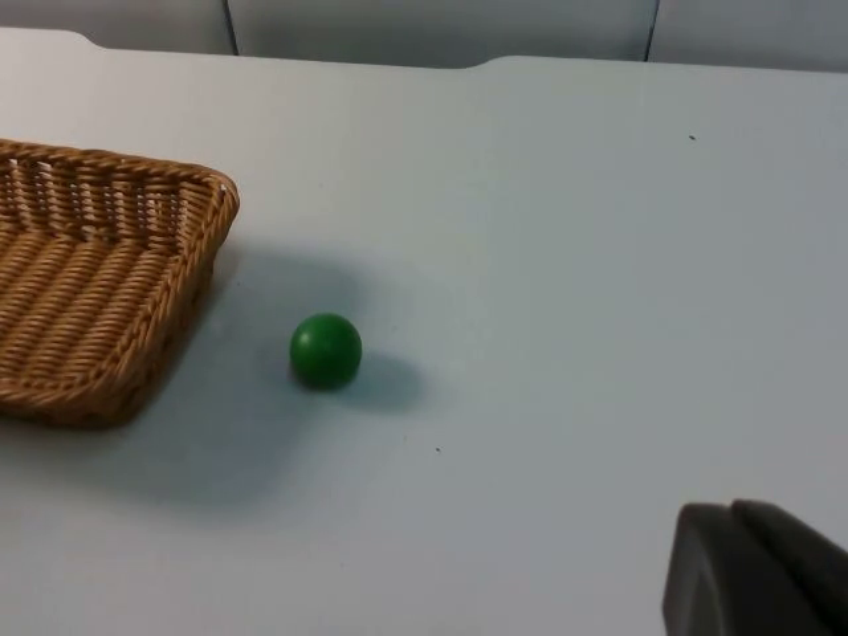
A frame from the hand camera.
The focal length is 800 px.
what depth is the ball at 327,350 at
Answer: 47.1 cm.
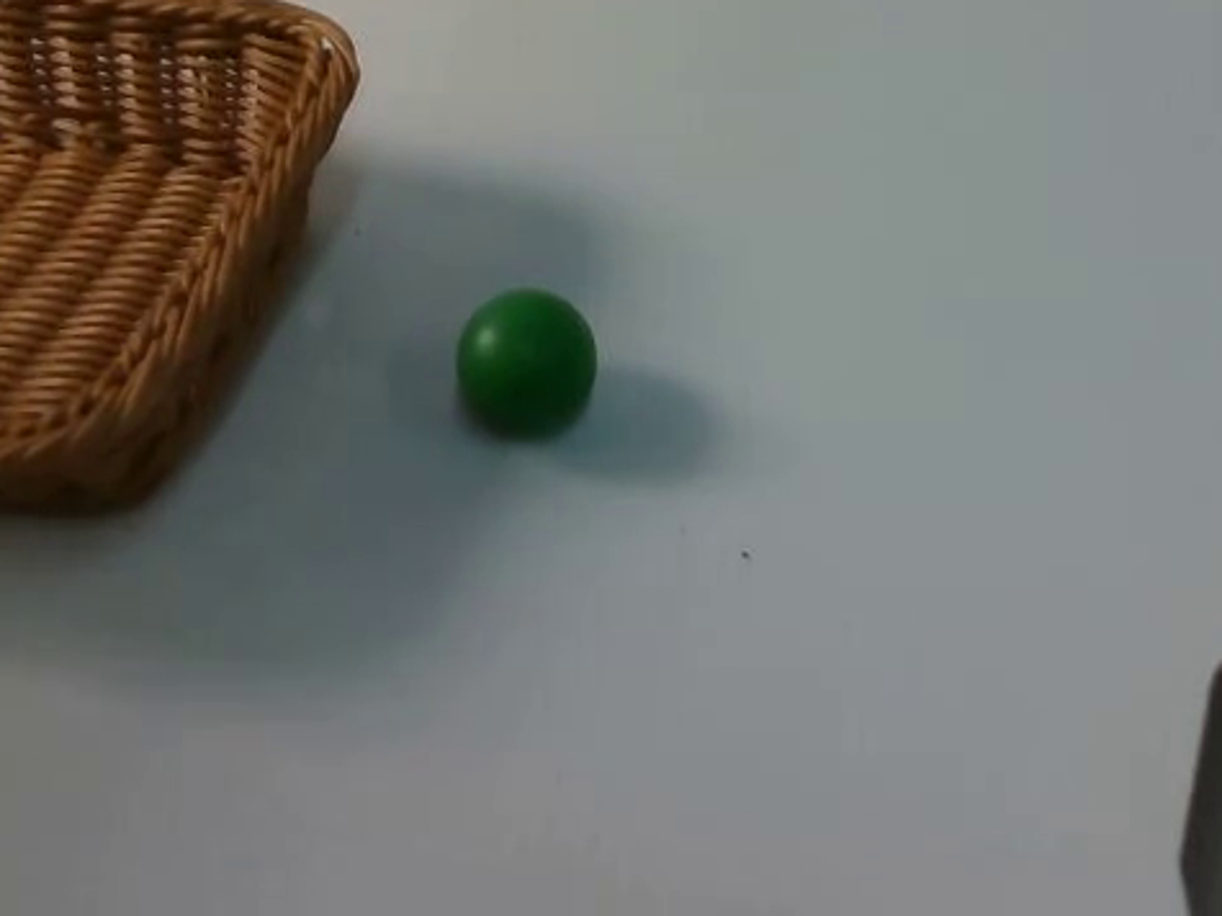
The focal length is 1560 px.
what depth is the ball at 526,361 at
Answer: 47.1 cm.
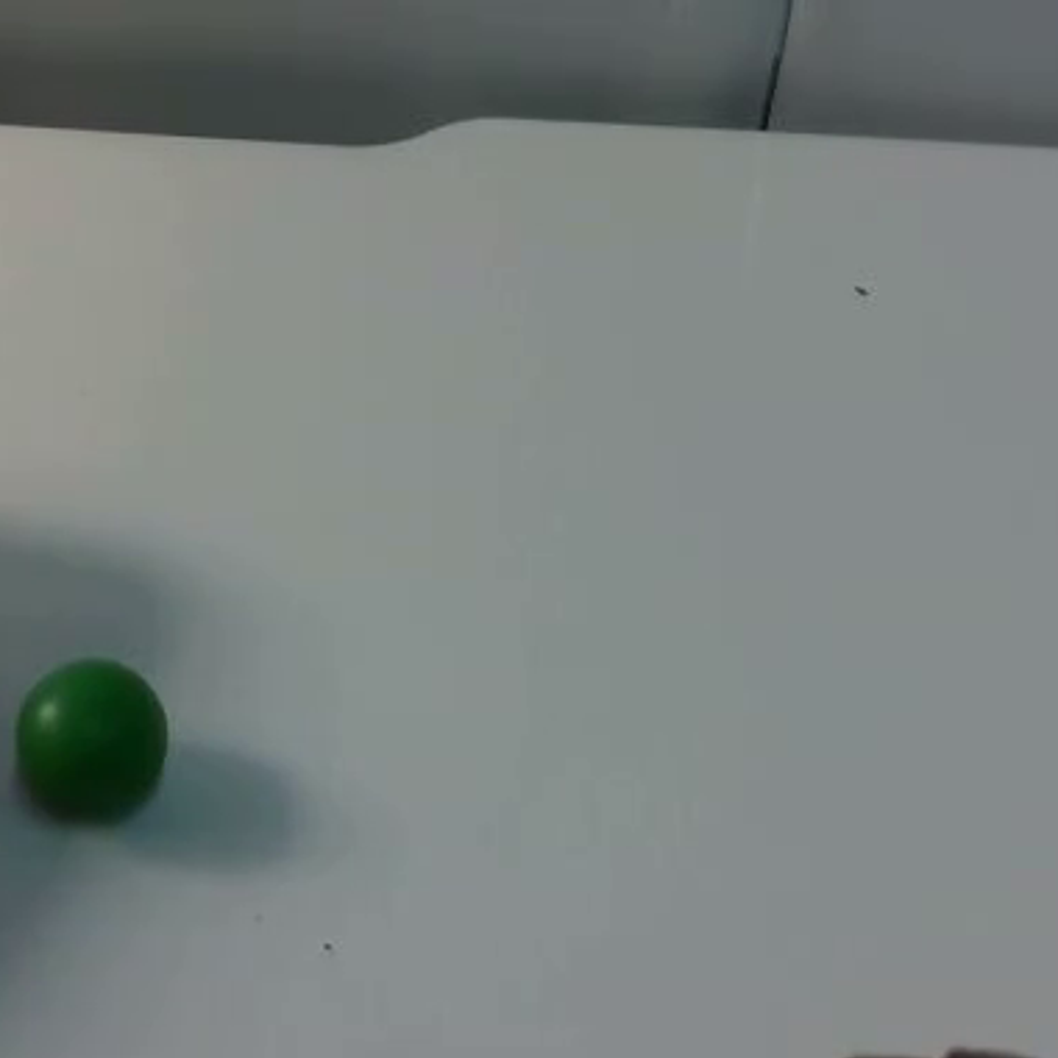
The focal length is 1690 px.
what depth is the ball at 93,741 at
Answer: 47.1 cm.
